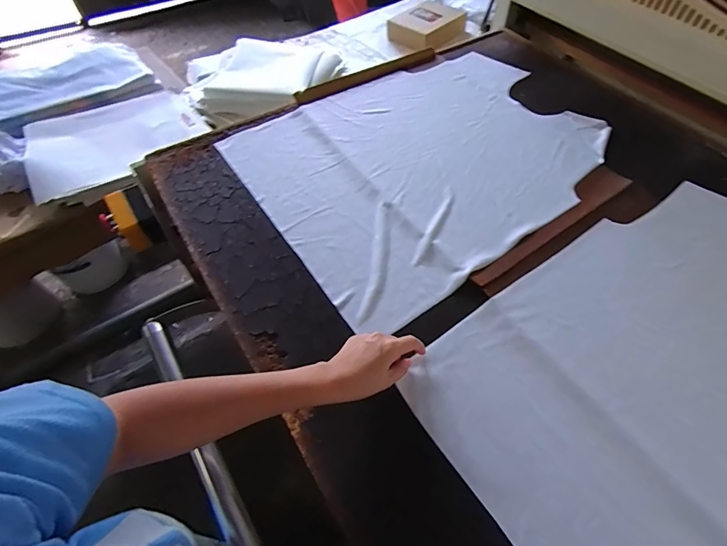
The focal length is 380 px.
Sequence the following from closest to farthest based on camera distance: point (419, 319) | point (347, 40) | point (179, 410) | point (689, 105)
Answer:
point (179, 410) → point (419, 319) → point (689, 105) → point (347, 40)

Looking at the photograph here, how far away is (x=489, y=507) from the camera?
0.446 metres

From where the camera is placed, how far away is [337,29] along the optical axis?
5.596ft

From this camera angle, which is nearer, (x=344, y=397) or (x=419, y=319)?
(x=344, y=397)

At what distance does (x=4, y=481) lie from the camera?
19.2cm

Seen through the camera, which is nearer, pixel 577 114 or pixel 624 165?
pixel 624 165

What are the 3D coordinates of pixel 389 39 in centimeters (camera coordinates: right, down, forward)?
(11.2, -95.5, 152.3)

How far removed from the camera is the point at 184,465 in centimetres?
42.3

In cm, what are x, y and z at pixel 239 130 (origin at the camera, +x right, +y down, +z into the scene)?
(-26.3, -30.6, 83.3)

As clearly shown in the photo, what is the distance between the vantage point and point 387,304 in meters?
0.590

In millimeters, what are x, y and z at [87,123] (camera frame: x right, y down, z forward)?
(-809, -445, 1186)

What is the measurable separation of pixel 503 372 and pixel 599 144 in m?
0.575

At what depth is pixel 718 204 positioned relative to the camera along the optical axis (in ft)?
2.204

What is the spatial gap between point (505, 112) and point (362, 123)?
0.332 metres

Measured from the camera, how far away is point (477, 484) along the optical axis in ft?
1.507

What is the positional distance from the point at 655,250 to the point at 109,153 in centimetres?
132.2

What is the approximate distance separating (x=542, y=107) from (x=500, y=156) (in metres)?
0.227

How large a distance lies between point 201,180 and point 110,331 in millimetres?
1178

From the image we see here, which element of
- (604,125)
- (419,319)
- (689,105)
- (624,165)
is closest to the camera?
(419,319)

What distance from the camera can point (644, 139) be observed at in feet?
2.588

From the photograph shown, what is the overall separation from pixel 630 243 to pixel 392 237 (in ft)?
1.354

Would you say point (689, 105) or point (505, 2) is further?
point (505, 2)

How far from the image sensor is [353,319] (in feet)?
1.907
